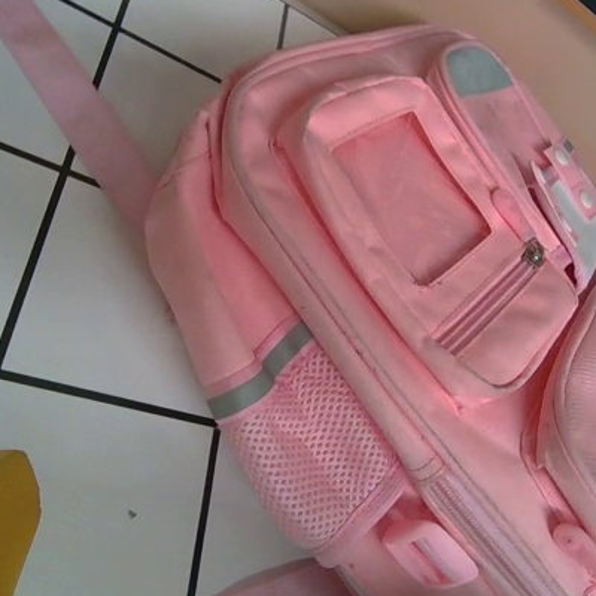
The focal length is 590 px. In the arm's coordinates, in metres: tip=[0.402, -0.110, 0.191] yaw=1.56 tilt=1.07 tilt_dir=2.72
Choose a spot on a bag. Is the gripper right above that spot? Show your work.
Bag: pixel (441, 279)
Where the gripper would land: (50, 532)
Error right in the picture ~ 0.125 m
Error up in the picture ~ 0.105 m
Picture right, in the arm's axes = (cos(yaw), sin(yaw)) = (cos(1.56), sin(1.56)) = (0.011, 1.000)
Picture up, in the arm's axes = (-sin(yaw), cos(yaw)) = (-1.000, 0.011)
Move = error right * picture right + error up * picture up = 0.125 * (0.011, 1.000) + 0.105 * (-1.000, 0.011) = (-0.104, 0.126) m
Target = tip + move = (0.402, -0.110) + (-0.104, 0.126) = (0.298, 0.016) m
Length of the move = sqrt((-0.104)**2 + 0.126**2) = 0.163 m
Lined up (within 0.02 m)? 0.163 >= 0.02, so no
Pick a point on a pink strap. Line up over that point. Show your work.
Pink strap: pixel (39, 63)
Where the gripper would land: (50, 532)
Error right in the picture ~ -0.049 m
Error up in the picture ~ 0.212 m
Picture right, in the arm's axes = (cos(yaw), sin(yaw)) = (cos(1.56), sin(1.56)) = (0.011, 1.000)
Picture up, in the arm's axes = (-sin(yaw), cos(yaw)) = (-1.000, 0.011)
Move = error right * picture right + error up * picture up = -0.049 * (0.011, 1.000) + 0.212 * (-1.000, 0.011) = (-0.213, -0.047) m
Target = tip + move = (0.402, -0.110) + (-0.213, -0.047) = (0.189, -0.157) m
Length of the move = sqrt((-0.213)**2 + (-0.047)**2) = 0.218 m
Lined up already (within 0.02 m)? 0.218 >= 0.02, so no
